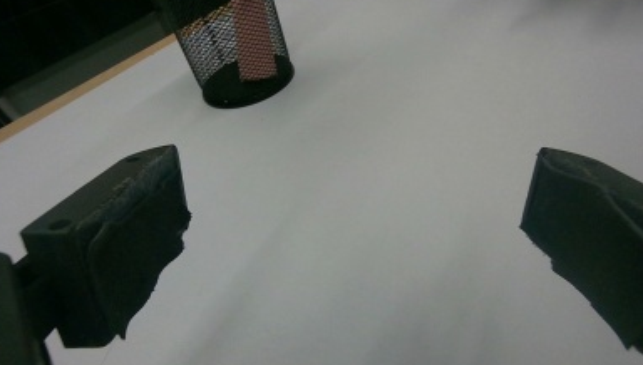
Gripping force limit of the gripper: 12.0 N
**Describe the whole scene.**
Two dark gripper fingers with ragged edges reach in from the left and right over a pale, mostly empty table. A black mesh holder with a reddish-pink strip showing stands near the table's edge at the upper left. The area beyond the table is dark.

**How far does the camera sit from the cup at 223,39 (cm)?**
26.6 cm

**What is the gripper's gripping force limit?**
12.0 N

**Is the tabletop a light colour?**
Yes, the tabletop is white or pale grey.

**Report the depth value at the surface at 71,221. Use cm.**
6.2 cm

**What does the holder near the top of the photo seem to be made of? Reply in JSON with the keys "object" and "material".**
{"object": "holder", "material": "metal mesh"}

